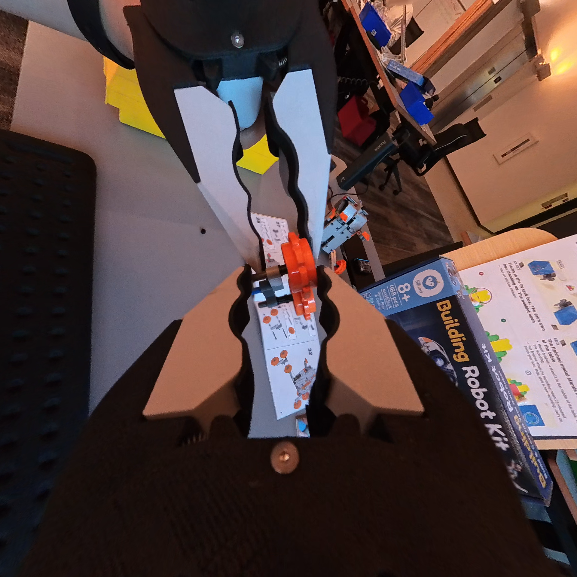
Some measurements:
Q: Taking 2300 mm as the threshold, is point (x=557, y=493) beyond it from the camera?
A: No
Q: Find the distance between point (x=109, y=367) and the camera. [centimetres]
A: Close to 26.2 cm.
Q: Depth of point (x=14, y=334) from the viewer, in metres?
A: 0.216 m.
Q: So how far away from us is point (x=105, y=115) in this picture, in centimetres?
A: Approximately 36.6 cm.
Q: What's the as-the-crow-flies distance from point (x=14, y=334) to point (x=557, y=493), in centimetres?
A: Roughly 210.1 cm in a straight line.
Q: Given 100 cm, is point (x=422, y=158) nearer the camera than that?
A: No
